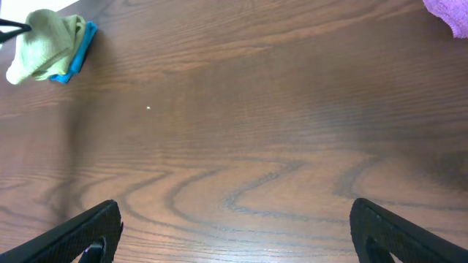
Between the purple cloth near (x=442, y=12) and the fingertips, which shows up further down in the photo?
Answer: the fingertips
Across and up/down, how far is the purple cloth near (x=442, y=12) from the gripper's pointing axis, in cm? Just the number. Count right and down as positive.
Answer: 23.4, -8.2
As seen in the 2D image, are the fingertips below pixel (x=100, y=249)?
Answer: no
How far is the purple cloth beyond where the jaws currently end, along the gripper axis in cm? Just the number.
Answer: 22.5
